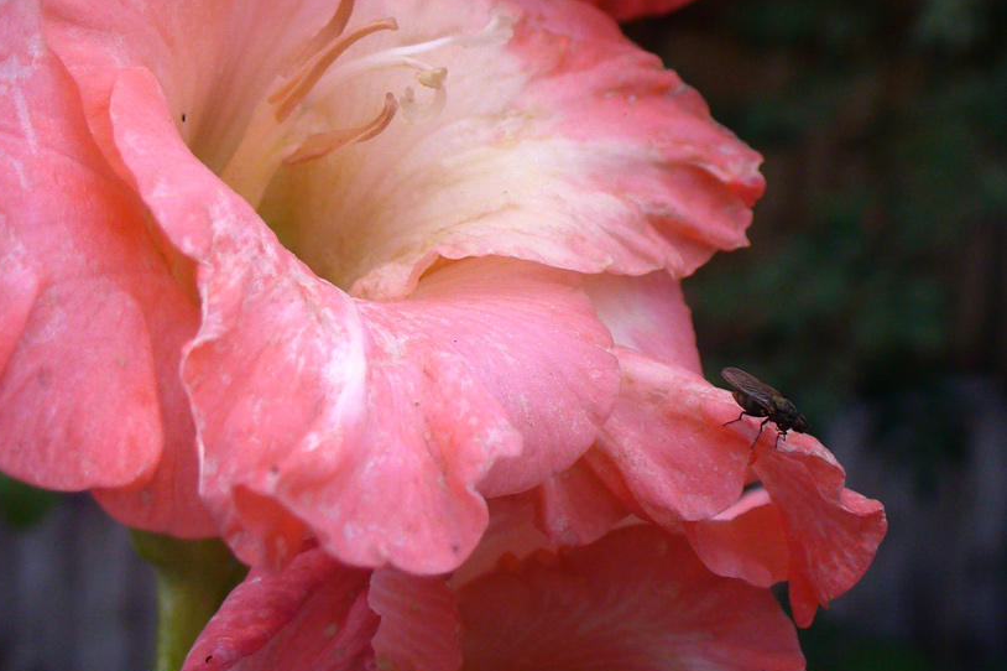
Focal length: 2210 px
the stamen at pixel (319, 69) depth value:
22cm
